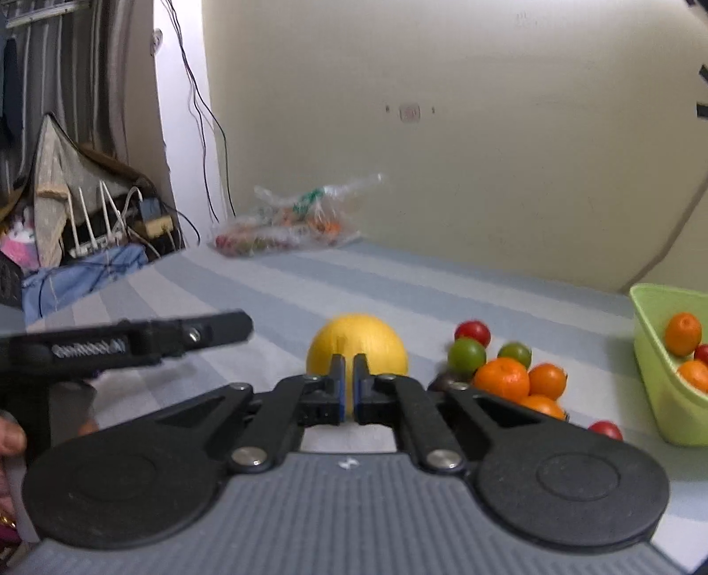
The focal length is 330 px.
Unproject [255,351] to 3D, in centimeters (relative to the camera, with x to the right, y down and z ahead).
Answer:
(-8.2, 6.2, 29.1)

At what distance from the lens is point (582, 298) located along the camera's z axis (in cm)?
32.4

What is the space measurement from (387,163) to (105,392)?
0.493 m

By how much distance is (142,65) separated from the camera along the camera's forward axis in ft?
2.128

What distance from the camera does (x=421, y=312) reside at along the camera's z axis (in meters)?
0.333

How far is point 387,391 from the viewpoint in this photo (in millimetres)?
97

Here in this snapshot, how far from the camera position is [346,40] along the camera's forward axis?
44.8 centimetres

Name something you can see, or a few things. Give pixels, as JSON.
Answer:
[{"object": "large yellow citrus fruit", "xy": [356, 343]}, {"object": "lime-green basket", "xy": [655, 381]}]

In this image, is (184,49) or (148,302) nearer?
(148,302)

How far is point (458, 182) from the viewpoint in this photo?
1.441 feet

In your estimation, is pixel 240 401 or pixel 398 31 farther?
pixel 398 31

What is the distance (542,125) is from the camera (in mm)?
328

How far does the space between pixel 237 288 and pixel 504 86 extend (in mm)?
450

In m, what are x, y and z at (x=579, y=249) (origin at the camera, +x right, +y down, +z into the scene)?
(0.308, -0.046, 0.355)

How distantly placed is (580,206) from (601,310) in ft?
0.448

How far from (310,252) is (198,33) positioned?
0.736m

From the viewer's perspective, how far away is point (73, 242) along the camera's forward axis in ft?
1.955

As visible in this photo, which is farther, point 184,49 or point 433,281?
point 184,49
